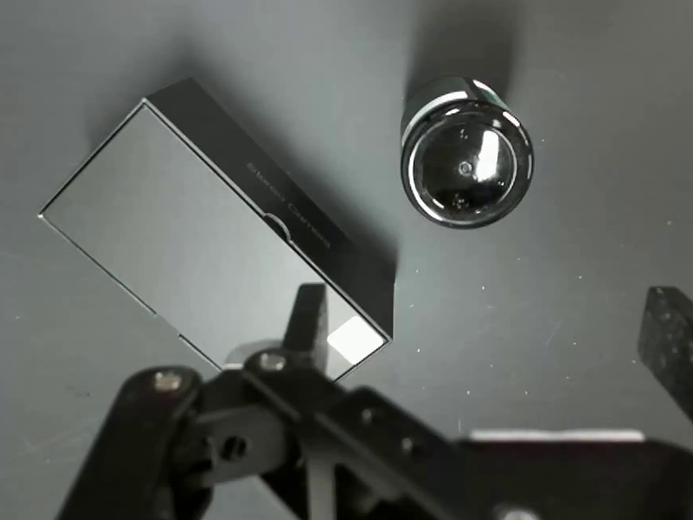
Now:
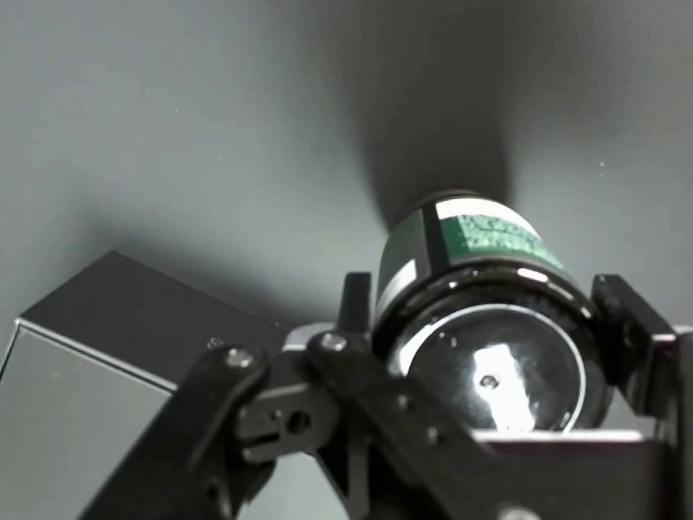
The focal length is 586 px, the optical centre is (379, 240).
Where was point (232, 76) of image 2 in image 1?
out of view
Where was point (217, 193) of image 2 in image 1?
[283, 63]
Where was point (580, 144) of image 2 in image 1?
[537, 119]
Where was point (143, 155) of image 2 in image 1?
[239, 17]
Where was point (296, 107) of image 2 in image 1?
[361, 23]
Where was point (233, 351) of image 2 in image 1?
on the gripper
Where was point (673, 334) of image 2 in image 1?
on the gripper
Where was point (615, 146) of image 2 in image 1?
[559, 129]
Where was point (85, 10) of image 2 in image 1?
out of view
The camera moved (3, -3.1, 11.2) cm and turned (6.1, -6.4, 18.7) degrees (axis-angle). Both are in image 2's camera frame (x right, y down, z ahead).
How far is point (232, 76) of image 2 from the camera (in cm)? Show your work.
In image 1: out of view, so can't triangulate
Estimated depth ≈ 25.5 cm
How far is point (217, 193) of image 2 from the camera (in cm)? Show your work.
In image 1: (283, 63)
Lens distortion: small
Corrected for the turn = (283, 63) rotated by (-6.1, 6.4, -18.7) degrees = (310, 158)
Parallax in x = 310 - 217 = 93 px
Pixels from centre = 310 - 379 = -69 px
Depth = (focal length × move right - pixels from centre × move ahead) / parallax = (586 × 3 - (-69) × 11.2) / 93 = (1758 - (-772.8)) / 93 = 2530.8 / 93 = 27.2 cm
